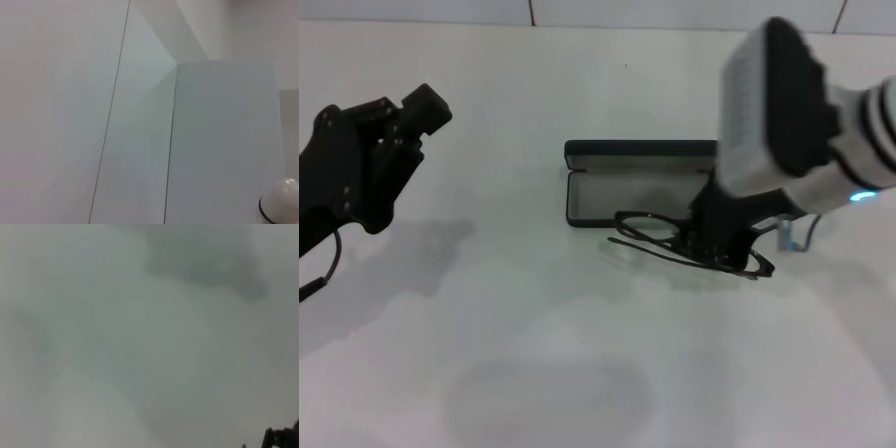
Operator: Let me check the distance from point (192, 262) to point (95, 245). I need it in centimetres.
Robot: 6 cm
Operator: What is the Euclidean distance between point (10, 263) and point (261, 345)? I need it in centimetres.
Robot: 14 cm
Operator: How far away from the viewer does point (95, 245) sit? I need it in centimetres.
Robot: 28 cm
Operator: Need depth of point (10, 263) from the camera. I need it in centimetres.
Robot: 27 cm
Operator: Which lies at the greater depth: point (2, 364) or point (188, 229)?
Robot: point (188, 229)
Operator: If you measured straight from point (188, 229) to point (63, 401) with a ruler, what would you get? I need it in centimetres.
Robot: 12 cm
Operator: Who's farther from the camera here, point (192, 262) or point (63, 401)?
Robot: point (192, 262)
